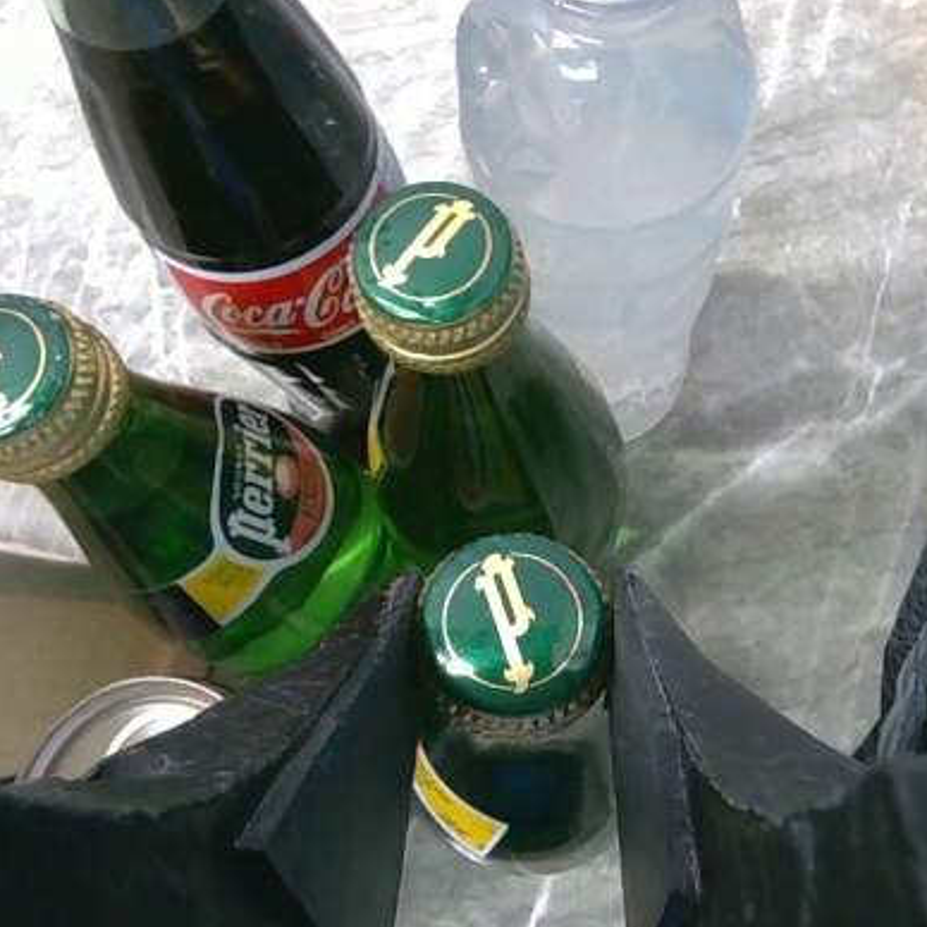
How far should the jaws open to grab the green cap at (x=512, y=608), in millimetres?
25 millimetres
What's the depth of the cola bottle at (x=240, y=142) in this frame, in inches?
7 inches
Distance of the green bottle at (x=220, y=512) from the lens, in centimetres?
19 centimetres
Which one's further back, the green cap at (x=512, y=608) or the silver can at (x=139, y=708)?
The silver can
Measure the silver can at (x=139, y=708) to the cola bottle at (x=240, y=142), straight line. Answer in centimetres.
11 centimetres
